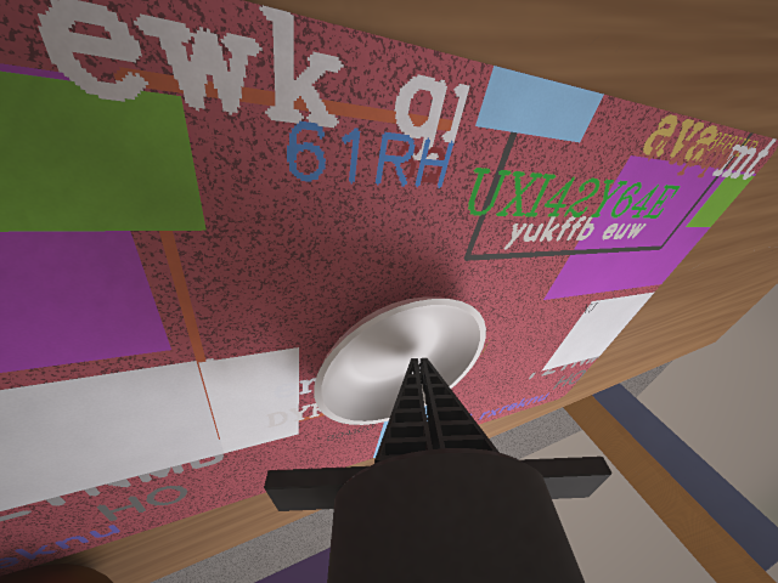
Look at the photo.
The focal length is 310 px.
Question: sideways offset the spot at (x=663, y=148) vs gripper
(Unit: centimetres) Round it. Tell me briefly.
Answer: About 11 centimeters right.

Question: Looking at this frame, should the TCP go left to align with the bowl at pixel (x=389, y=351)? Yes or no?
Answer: Yes.

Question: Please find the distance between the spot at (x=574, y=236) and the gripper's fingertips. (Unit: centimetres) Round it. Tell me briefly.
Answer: The fingertips are 10 centimeters from the spot at (x=574, y=236).

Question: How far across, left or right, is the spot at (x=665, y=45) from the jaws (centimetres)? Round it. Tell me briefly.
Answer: I'd say 8 centimeters right.

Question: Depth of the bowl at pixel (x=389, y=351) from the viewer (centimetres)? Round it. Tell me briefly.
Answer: Somewhere near 15 centimeters.

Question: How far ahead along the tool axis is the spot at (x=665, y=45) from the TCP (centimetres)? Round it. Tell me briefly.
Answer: Around 3 centimeters to go.

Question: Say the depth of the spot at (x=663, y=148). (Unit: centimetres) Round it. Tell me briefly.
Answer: Roughly 14 centimeters.

